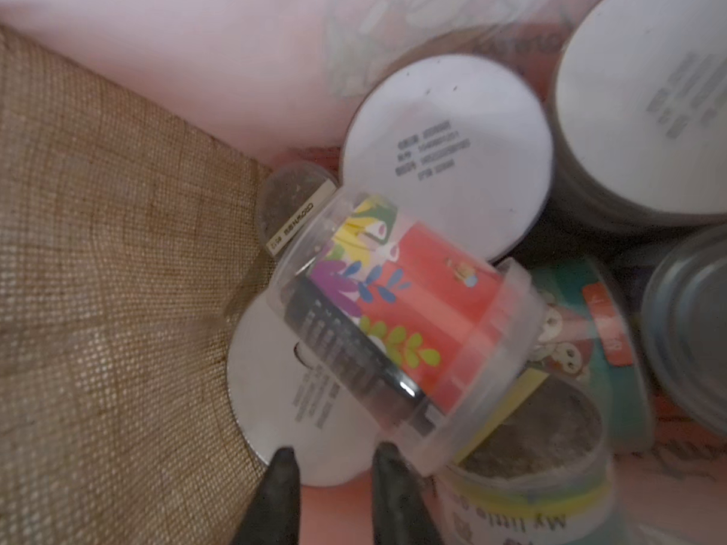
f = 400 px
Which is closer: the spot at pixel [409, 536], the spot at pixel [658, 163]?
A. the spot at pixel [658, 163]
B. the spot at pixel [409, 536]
B
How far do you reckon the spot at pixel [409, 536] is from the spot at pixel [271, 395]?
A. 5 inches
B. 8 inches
A
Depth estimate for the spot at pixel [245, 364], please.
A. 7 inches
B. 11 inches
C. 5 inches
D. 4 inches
A
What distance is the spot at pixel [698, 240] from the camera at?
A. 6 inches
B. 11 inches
A
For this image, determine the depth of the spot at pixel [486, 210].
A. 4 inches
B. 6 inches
B
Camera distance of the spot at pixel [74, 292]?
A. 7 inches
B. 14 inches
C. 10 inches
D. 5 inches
D
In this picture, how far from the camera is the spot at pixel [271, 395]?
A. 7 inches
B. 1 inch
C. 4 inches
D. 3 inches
A
